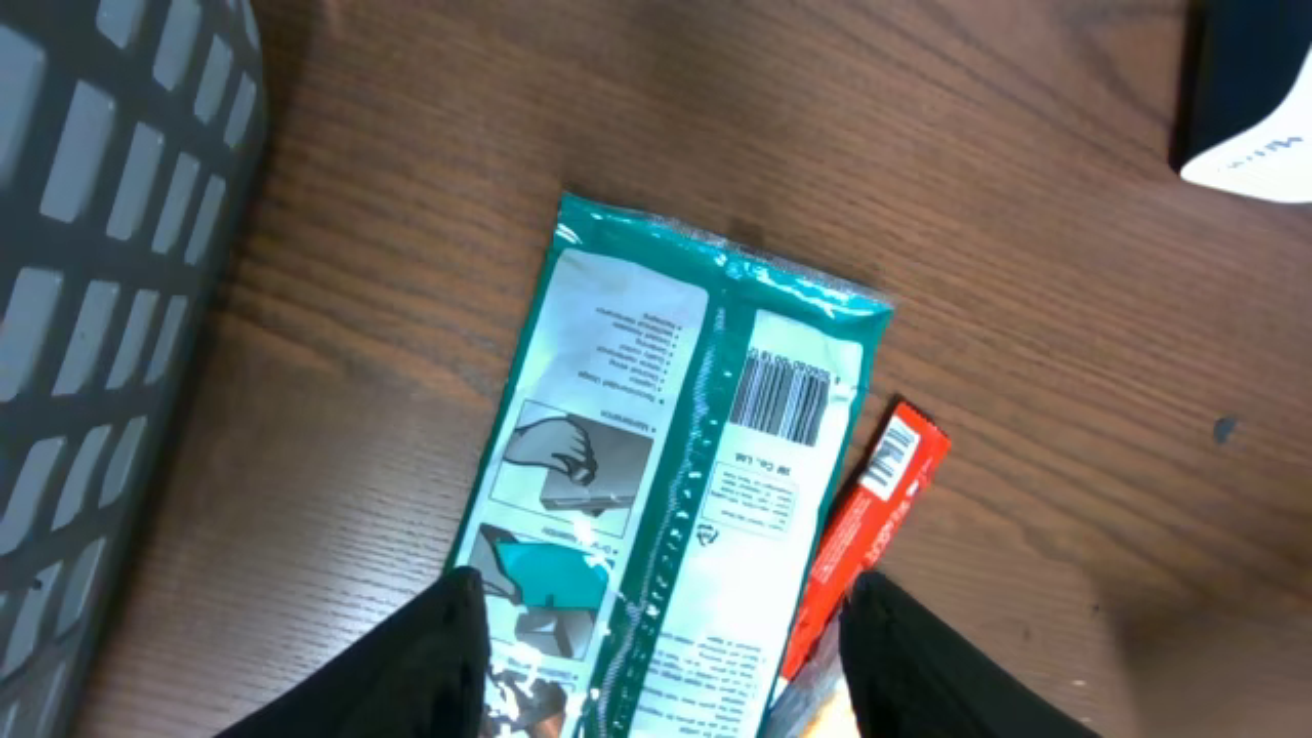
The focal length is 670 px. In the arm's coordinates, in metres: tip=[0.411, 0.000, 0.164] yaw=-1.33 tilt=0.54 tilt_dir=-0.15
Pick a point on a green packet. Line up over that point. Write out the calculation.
Green packet: pixel (693, 357)
Going straight down, the gripper lands at: (564, 475)
Error right in the image: about 0.048 m
Error up in the image: about 0.044 m
Image right, in the arm's axes = (cos(yaw), sin(yaw)) = (cos(-1.33), sin(-1.33)) = (0.238, -0.971)
Image up, in the arm's axes = (-sin(yaw), cos(yaw)) = (0.971, 0.238)
Move = error right * image right + error up * image up = 0.048 * (0.238, -0.971) + 0.044 * (0.971, 0.238) = (0.054, -0.036) m
Target = tip + move = (0.411, 0.000) + (0.054, -0.036) = (0.465, -0.036) m
Distance to move = sqrt(0.054^2 + (-0.036)^2) = 0.065 m
Lined up before moving (within 0.02 m)? 0.065 >= 0.02, so no
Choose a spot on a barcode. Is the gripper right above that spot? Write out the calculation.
Barcode: pixel (782, 400)
Going straight down, the gripper lands at: (564, 475)
Error right in the image: about 0.083 m
Error up in the image: about 0.028 m
Image right, in the arm's axes = (cos(yaw), sin(yaw)) = (cos(-1.33), sin(-1.33)) = (0.238, -0.971)
Image up, in the arm's axes = (-sin(yaw), cos(yaw)) = (0.971, 0.238)
Move = error right * image right + error up * image up = 0.083 * (0.238, -0.971) + 0.028 * (0.971, 0.238) = (0.047, -0.074) m
Target = tip + move = (0.411, 0.000) + (0.047, -0.074) = (0.458, -0.074) m
Distance to move = sqrt(0.047^2 + (-0.074)^2) = 0.088 m
Lined up (within 0.02 m)? 0.088 >= 0.02, so no
